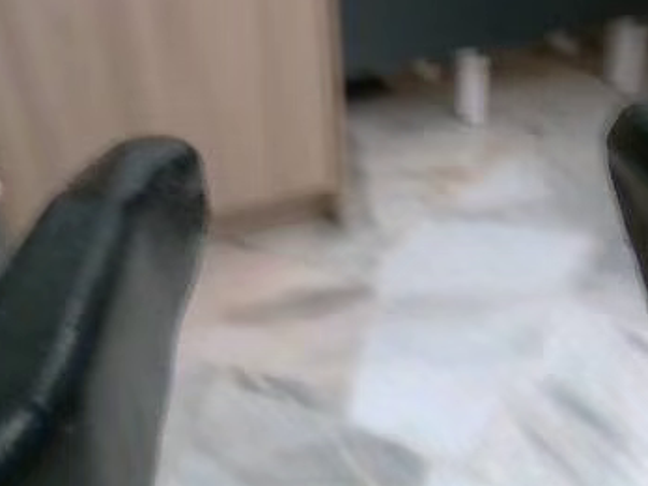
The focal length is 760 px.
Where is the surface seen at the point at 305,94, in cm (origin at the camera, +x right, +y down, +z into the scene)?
(-2.9, -23.8, 118.5)

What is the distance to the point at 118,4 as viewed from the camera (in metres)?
1.01

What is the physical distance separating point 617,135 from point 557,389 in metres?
1.01

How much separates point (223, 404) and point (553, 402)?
1.452 ft

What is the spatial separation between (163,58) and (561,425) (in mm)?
740

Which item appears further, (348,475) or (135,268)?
(348,475)

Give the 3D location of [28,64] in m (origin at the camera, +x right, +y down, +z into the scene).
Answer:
(-0.412, -0.250, 1.023)

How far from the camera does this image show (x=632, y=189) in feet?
0.31

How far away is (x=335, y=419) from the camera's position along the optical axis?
103.2 centimetres

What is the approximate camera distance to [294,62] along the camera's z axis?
1147 millimetres

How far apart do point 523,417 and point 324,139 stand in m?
0.53

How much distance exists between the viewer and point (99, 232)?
2.76 inches

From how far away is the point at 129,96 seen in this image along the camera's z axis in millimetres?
1098

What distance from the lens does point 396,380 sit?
42.46 inches

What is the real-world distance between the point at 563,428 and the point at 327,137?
0.56m

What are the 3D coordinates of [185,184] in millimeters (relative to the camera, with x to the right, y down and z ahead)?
(-17, -7, 91)

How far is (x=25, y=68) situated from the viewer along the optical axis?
1025 millimetres

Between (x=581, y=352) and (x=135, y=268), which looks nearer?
(x=135, y=268)

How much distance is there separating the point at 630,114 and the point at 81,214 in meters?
0.07

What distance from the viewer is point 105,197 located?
2.97 inches
